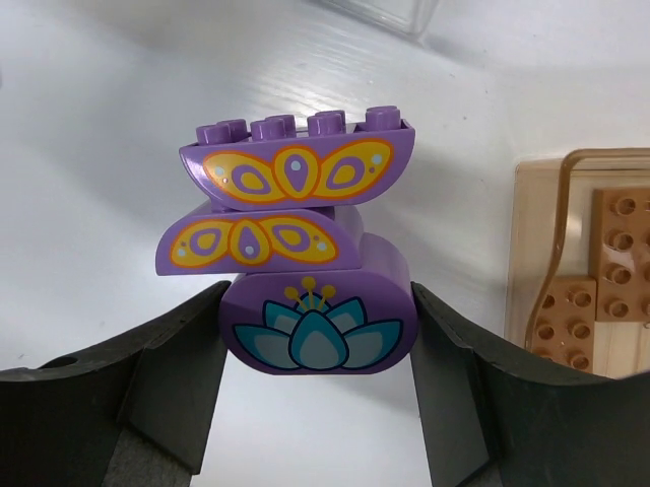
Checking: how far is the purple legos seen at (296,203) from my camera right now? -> I'd say 10.7 cm.
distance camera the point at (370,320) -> Somewhere near 11.8 cm.
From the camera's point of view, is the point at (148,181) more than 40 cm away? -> No
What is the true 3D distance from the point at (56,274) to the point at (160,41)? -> Best guess: 15.0 cm.
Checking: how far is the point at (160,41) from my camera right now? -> Depth: 20.2 cm.
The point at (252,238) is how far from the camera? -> It's 11.1 cm away.
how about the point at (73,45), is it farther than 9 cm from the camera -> Yes
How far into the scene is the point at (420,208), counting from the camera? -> About 20.1 cm from the camera.
